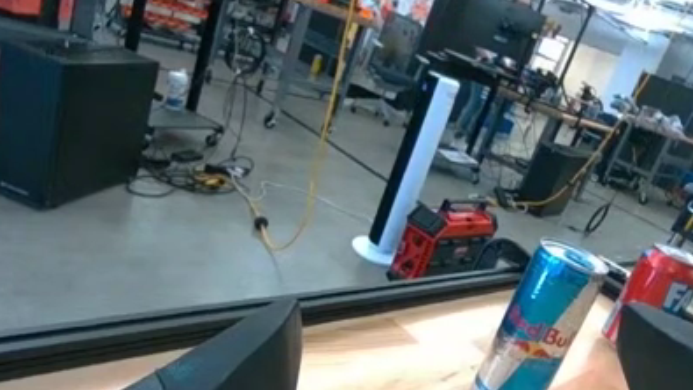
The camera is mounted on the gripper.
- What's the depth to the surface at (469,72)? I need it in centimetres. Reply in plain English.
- From the lens, the surface at (469,72) is about 358.1 centimetres away.
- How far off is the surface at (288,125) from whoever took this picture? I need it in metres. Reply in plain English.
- The z-distance from the camera to the surface at (288,125) is 4.329 metres.
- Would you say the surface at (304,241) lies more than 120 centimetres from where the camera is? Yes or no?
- yes
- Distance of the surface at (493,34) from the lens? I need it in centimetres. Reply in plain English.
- Looking through the camera, the surface at (493,34) is about 358.3 centimetres away.
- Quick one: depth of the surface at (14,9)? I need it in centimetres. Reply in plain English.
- The depth of the surface at (14,9) is 262.7 centimetres.
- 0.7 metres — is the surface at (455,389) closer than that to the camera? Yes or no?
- yes
